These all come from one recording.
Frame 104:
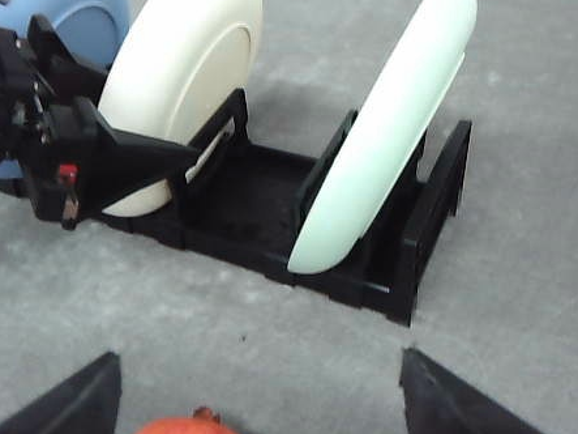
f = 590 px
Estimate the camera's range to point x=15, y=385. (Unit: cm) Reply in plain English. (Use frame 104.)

Approximately 37.5 cm.

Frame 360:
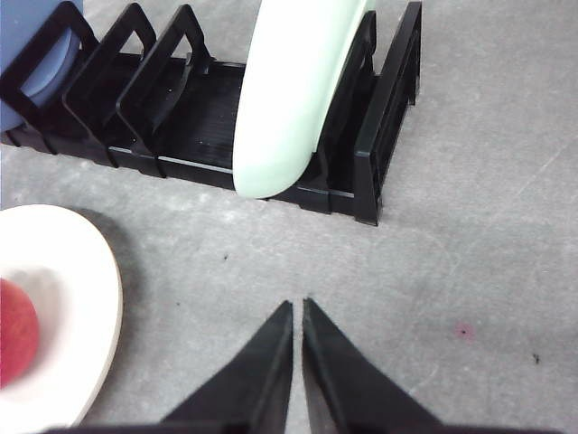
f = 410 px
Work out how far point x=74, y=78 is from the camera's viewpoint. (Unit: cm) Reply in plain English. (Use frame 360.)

Approximately 28.9 cm.

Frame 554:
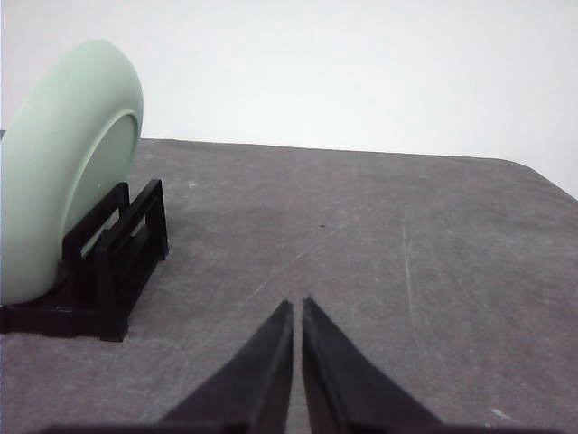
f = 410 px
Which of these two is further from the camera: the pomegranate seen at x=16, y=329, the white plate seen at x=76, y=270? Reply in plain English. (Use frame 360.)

The more distant is the white plate.

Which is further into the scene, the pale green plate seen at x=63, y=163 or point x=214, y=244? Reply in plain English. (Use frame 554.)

I'd go with point x=214, y=244.

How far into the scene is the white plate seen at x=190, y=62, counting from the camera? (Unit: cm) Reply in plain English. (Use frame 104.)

35.6 cm from the camera.

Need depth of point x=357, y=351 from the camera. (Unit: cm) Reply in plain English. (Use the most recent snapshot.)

Looks like 9.3 cm.

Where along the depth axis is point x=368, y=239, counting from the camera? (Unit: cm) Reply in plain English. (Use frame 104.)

Depth: 35.2 cm.

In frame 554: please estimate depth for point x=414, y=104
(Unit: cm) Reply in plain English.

It's 69.8 cm away.

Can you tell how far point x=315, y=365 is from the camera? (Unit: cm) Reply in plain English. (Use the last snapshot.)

Around 9.2 cm.

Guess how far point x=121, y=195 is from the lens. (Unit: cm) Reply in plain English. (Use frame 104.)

It's about 35.4 cm away.

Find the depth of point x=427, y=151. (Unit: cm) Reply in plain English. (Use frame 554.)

The camera is 73.7 cm from point x=427, y=151.

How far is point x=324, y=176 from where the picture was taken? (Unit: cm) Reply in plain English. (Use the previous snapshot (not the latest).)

Estimated at 25.3 cm.

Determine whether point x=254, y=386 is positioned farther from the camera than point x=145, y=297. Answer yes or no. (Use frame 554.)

no

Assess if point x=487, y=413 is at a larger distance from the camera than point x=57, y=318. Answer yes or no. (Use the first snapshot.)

no

